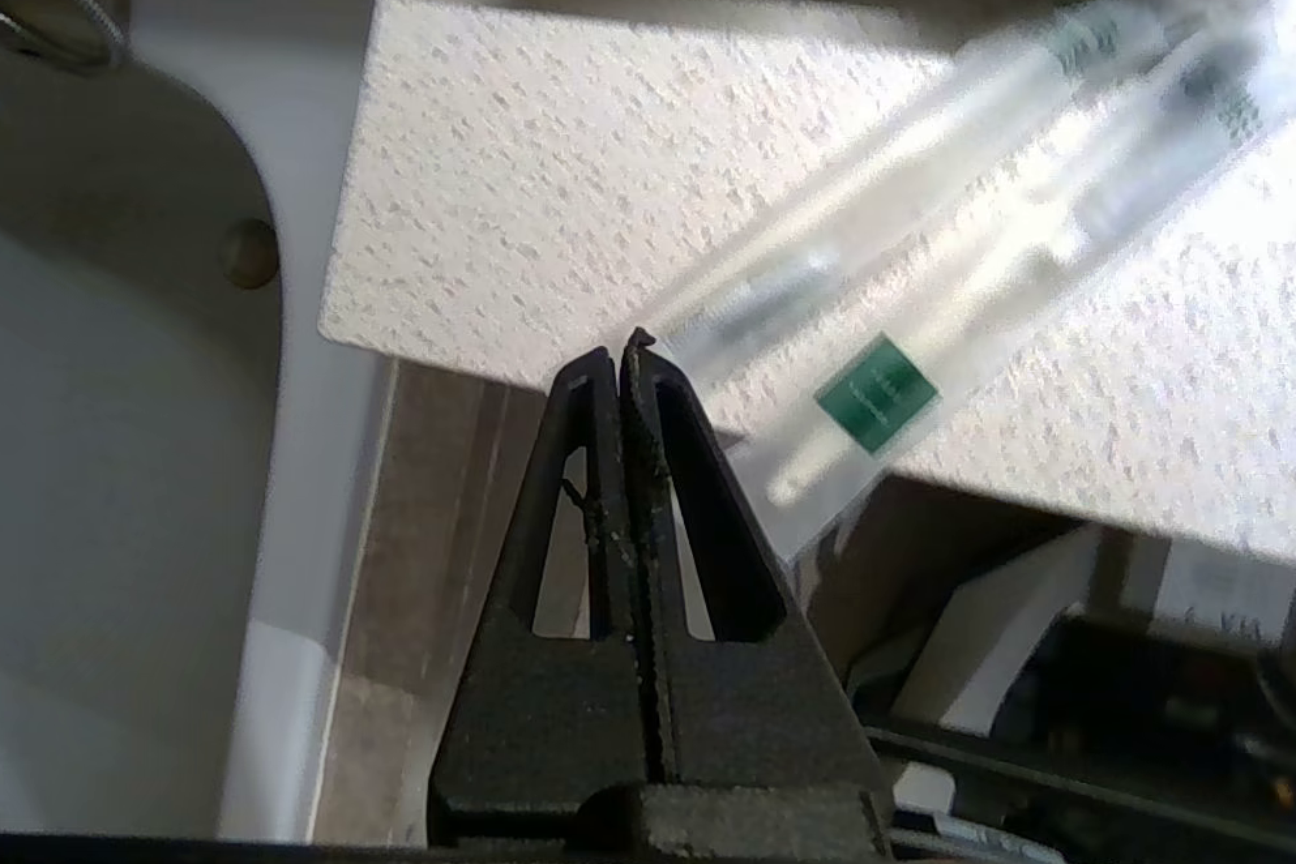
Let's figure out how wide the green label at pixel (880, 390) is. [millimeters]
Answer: 28 mm
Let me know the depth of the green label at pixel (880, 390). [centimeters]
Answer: 25.6 cm
